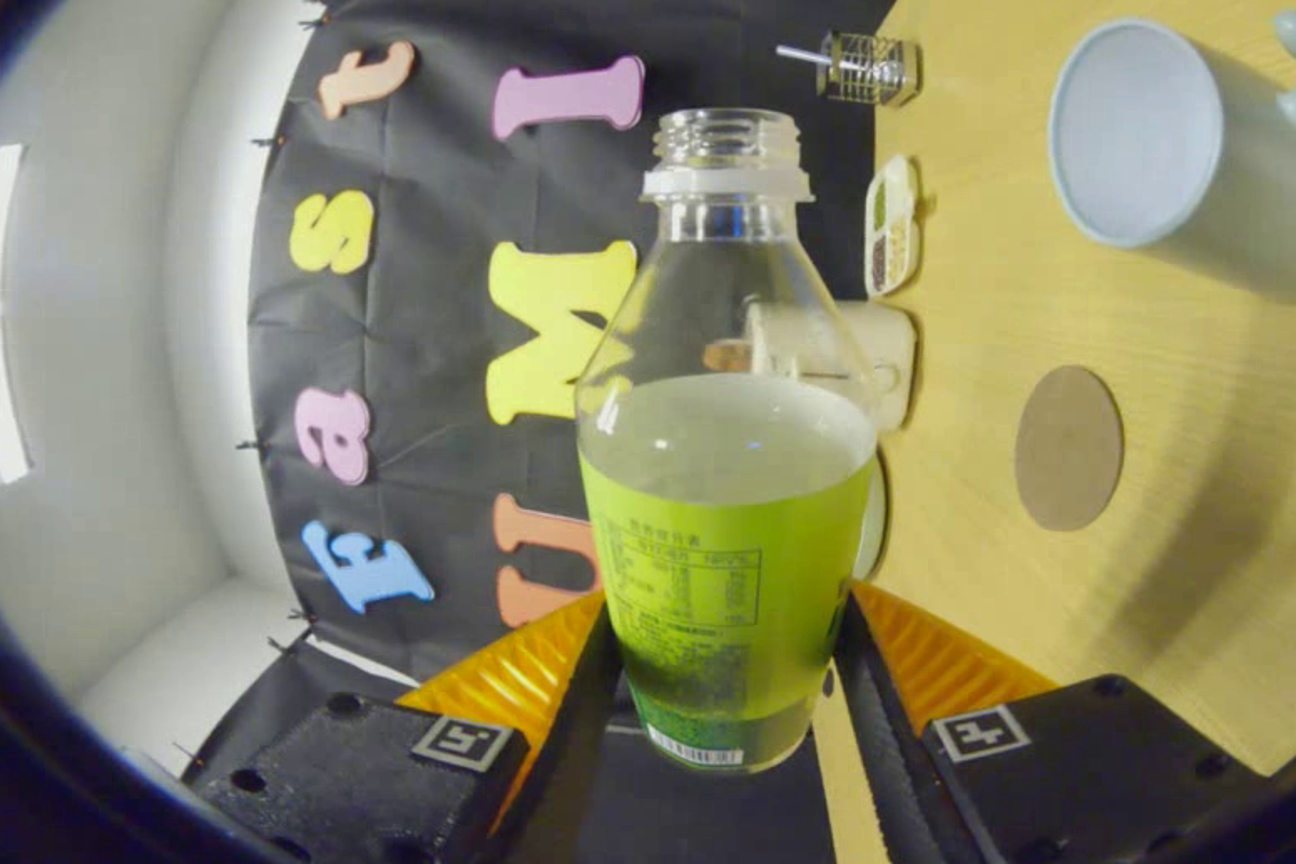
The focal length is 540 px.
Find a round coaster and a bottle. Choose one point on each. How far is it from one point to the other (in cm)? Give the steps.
Round coaster: pixel (1067, 455), depth ≈ 27.7 cm
Bottle: pixel (724, 401), depth ≈ 9.3 cm
Difference in the image plane ≈ 21.4 cm
Depth difference = 27.7 - 9.3 = 18.4 cm
Straight-line distance = sqrt(difference in the image plane^2 + depth difference^2) = sqrt(21.4^2 + 18.4^2) = 28.2 cm
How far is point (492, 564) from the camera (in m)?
0.934
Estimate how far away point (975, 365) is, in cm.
43.5
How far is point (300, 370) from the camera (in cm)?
88.5
